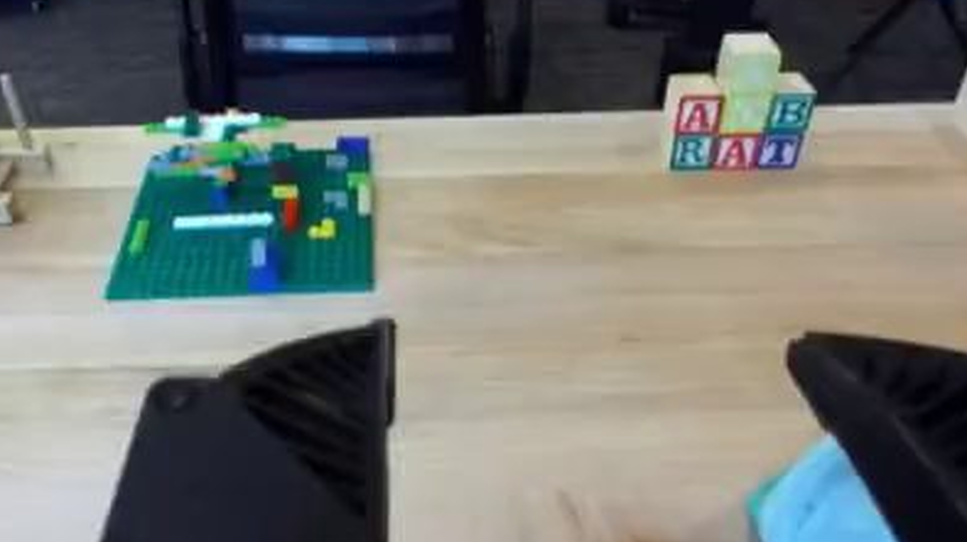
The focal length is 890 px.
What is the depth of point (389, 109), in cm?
150.7
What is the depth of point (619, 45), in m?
2.58
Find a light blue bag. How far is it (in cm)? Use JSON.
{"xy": [828, 540], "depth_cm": 35.9}
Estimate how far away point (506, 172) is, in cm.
63.7
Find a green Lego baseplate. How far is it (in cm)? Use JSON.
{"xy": [177, 263], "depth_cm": 55.9}
